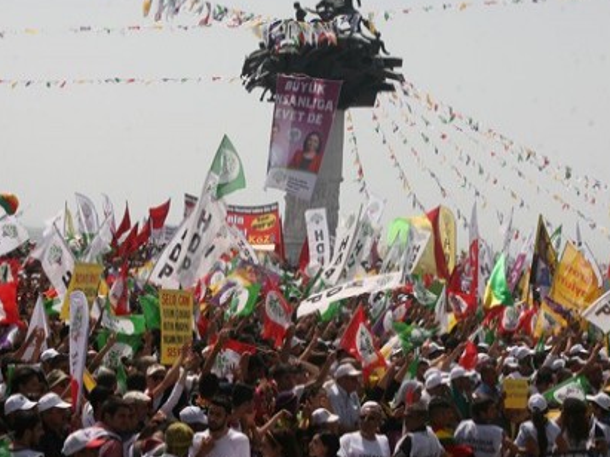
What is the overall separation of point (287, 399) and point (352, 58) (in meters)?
38.9

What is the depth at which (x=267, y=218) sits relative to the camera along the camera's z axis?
29838 millimetres

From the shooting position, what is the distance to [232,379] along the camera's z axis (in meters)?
11.4

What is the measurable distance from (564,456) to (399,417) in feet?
4.88

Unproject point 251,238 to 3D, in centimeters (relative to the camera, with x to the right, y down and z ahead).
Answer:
(-110, 20, 2980)

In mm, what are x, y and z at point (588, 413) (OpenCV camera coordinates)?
(2172, 1417, 10950)

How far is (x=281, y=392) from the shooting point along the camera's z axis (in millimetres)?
10256

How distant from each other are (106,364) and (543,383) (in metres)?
3.79

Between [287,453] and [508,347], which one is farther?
[508,347]

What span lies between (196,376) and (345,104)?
127ft

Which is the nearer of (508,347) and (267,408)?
(267,408)

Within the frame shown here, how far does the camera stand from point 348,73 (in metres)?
48.3

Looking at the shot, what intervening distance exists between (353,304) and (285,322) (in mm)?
6138

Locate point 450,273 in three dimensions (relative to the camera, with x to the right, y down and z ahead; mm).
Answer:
(2244, 698, 22142)

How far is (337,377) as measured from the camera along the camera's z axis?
10654 millimetres

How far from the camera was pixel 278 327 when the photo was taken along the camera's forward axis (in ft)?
48.2

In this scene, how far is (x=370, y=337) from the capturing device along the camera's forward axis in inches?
528

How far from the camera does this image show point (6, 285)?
1356cm

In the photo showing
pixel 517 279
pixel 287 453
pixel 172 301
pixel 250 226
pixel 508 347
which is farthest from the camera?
pixel 250 226

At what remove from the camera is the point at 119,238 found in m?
25.3

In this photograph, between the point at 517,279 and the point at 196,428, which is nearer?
the point at 196,428

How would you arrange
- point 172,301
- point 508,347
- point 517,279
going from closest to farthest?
1. point 172,301
2. point 508,347
3. point 517,279

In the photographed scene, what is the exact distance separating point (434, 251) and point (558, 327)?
5.74 m
